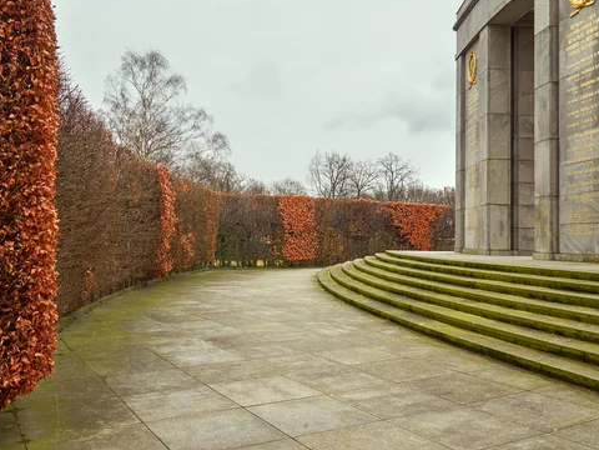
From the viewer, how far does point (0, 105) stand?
3.72m

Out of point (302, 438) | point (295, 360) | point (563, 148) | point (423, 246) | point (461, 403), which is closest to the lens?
point (302, 438)

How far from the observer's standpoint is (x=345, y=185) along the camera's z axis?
5536 centimetres

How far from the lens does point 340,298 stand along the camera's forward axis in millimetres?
11911

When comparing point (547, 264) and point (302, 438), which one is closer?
point (302, 438)

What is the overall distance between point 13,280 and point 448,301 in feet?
22.7

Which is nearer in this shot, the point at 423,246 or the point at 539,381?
the point at 539,381

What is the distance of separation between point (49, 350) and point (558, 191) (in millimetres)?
11603

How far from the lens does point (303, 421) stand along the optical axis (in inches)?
165

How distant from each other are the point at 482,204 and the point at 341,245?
34.4ft

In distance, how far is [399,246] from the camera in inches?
1073

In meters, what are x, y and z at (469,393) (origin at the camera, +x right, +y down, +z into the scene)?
(1.69, 1.67, 5.06)

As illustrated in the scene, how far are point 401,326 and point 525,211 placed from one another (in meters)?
9.00

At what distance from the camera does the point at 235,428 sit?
4033 millimetres

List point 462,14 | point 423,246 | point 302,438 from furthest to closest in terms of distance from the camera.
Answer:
point 423,246 > point 462,14 > point 302,438

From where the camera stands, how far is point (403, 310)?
933cm

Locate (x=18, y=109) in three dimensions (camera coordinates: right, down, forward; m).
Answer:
(-2.17, -0.89, 3.79)

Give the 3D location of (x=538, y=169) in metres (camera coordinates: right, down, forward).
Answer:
(5.92, -1.38, 12.59)

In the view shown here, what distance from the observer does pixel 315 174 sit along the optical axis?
5726cm

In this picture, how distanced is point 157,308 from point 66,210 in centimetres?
310

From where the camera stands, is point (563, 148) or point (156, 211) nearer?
point (563, 148)

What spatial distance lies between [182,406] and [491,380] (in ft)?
10.8

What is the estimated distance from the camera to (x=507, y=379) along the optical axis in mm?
5573
